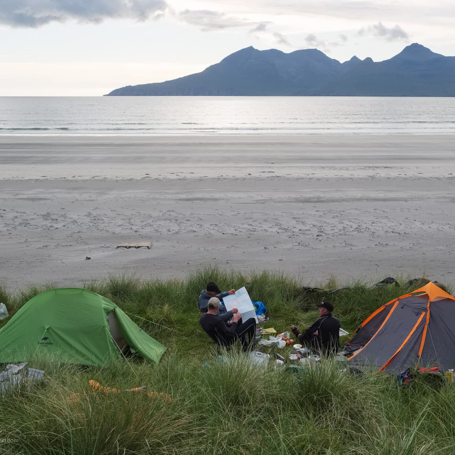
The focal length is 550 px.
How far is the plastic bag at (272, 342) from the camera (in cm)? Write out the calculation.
Endpoints: (260, 339), (286, 343)
Physical span ≈ 39.8 cm
Span in pixels = √((286 − 260)² + (343 − 339)²) = 26 px
Depth = focal length × physical span / span in pixels = 550 × 39.8 / 26 = 841.9 cm
